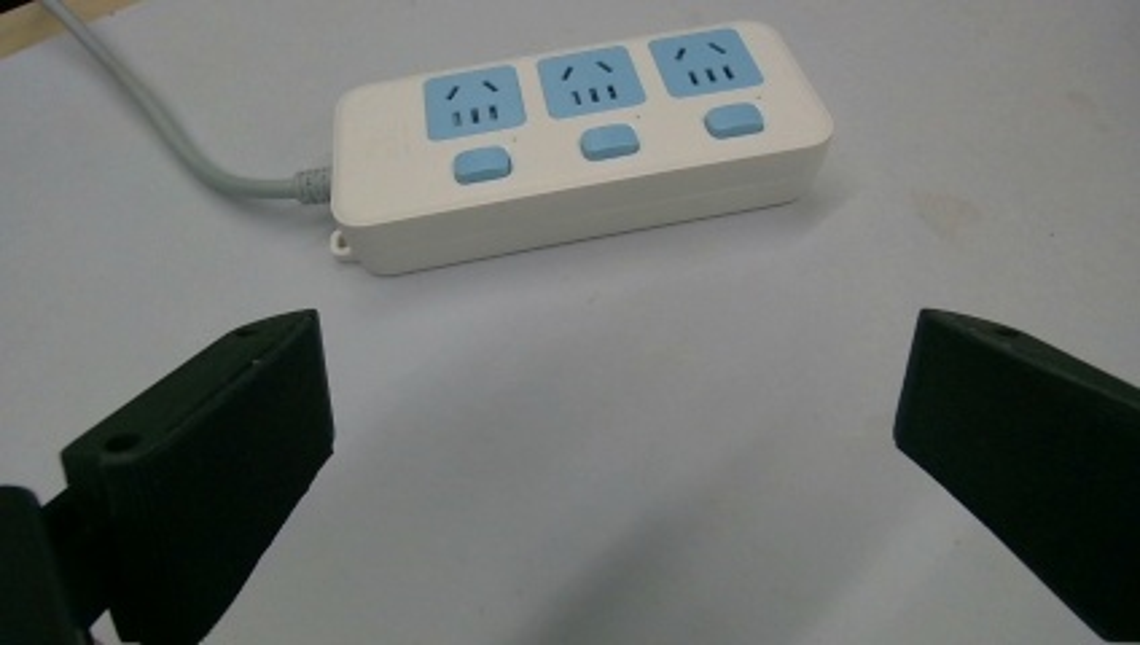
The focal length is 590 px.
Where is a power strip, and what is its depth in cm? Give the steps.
Location: (563, 146)
Edge pixels: (335, 188), (819, 99)
Apparent size = √((819 - 335)² + (188 - 99)²) = 492 px
True size ≈ 16.5 cm
Depth = focal length × true size / apparent size = 590 × 16.5 / 492 = 19.8 cm
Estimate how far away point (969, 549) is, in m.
0.15
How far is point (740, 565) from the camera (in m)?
0.15
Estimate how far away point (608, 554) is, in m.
0.15
